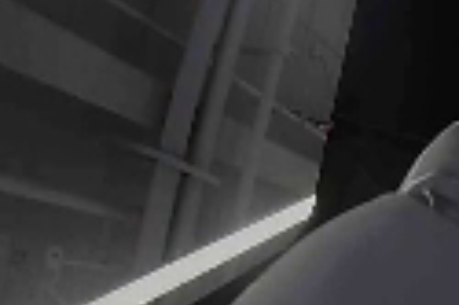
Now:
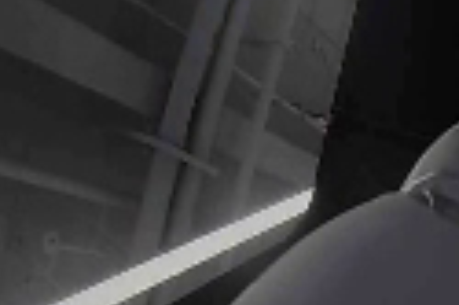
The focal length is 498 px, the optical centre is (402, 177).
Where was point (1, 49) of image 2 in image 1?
[1, 65]
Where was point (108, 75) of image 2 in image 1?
[108, 88]
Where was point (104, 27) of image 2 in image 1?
[103, 40]
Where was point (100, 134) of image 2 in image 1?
[101, 147]
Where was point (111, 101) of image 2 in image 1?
[112, 114]
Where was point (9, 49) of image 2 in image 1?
[8, 65]
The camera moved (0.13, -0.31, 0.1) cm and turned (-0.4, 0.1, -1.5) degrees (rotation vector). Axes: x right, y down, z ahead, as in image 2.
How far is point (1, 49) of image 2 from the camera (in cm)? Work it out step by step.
Match in image 1: (1, 65)
Lens distortion: too large to triangulate
Estimated depth ≈ 161.2 cm
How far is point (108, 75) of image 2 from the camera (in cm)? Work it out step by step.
Match in image 1: (108, 88)
Lens distortion: too large to triangulate
Estimated depth ≈ 198.2 cm
